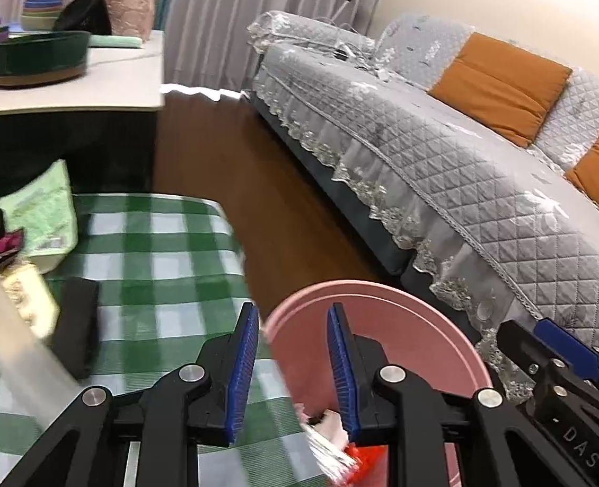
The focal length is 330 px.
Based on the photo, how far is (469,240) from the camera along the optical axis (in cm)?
54.0

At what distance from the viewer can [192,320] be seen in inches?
8.78

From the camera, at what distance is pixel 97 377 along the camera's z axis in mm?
163

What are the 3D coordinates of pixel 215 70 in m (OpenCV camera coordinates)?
(-0.528, -1.085, 1.801)

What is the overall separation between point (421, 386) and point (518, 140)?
1136 millimetres

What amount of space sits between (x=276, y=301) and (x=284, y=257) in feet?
0.484

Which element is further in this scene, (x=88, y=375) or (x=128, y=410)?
(x=88, y=375)

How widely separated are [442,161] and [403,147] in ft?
0.380

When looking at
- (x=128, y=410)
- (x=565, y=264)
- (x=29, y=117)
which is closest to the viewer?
(x=128, y=410)

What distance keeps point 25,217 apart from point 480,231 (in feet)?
2.116

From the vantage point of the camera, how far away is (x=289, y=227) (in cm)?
91.4

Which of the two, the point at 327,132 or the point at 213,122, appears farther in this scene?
the point at 213,122

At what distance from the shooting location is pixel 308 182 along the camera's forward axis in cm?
116.0

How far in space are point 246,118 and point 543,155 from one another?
4.525 feet

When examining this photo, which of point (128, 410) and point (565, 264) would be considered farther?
point (565, 264)

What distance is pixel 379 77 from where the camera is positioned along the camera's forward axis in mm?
1089

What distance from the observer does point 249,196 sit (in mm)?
995

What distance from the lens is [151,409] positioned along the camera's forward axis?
0.062m

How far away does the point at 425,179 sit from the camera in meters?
0.628

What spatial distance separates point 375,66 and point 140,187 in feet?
5.527

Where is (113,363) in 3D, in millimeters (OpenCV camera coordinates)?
(-119, 78, 175)

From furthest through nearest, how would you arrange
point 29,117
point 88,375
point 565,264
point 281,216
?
point 281,216
point 565,264
point 29,117
point 88,375

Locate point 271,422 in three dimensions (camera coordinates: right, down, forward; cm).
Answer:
(-1.7, 11.0, 17.9)
